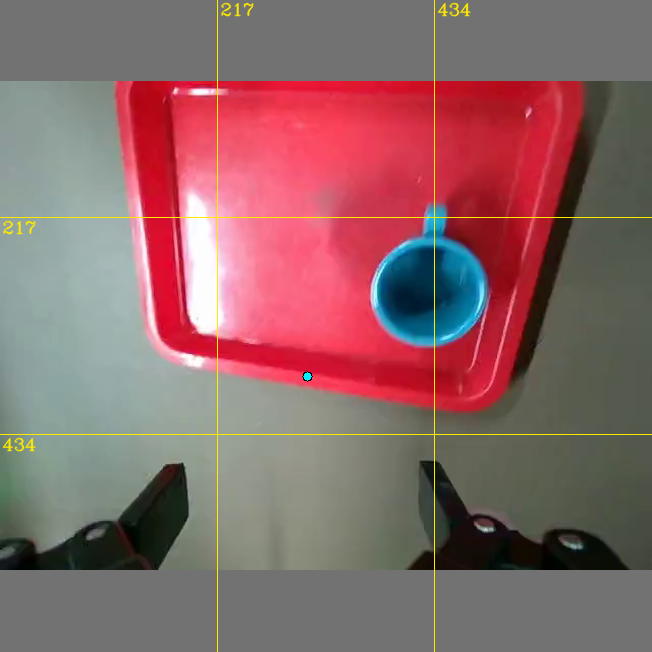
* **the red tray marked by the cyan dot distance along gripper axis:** 20.7 centimetres
